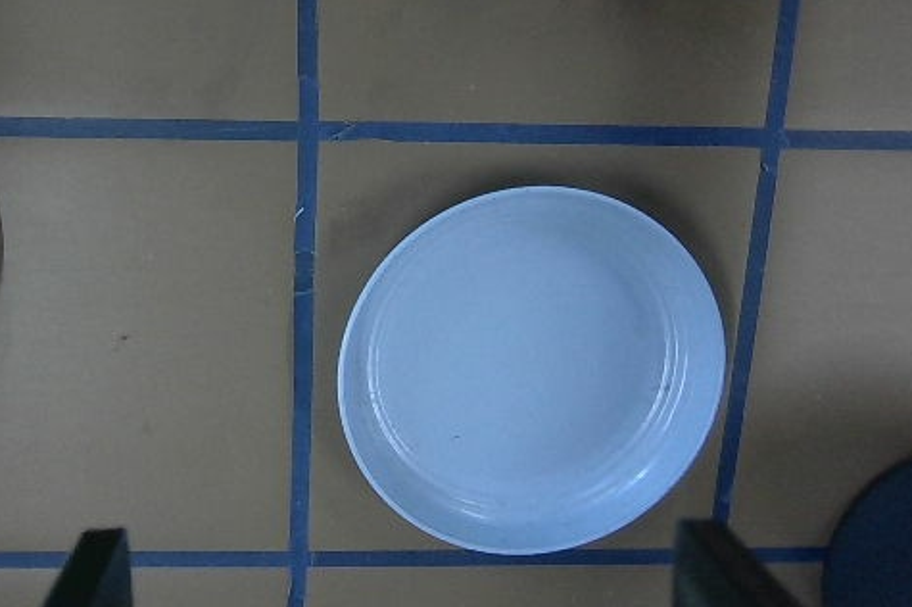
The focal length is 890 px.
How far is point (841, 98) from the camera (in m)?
0.455
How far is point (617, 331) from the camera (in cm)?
47.5
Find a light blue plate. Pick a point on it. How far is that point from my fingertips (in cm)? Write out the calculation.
Where the fingertips would meet: pixel (395, 544), depth ≈ 16.0 cm
Light blue plate: pixel (532, 369), depth ≈ 47.9 cm
Forward = object depth − fingertip depth = 47.9 − 16.0 = 31.9 cm
Right of the fingertips ≈ 9.7 cm
Down from the fingertips ≈ 2.1 cm
Distance = √(forward² + right² + down²) = √(31.9² + 9.7² + 2.1²) = 33.4 cm
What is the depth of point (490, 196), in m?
0.434
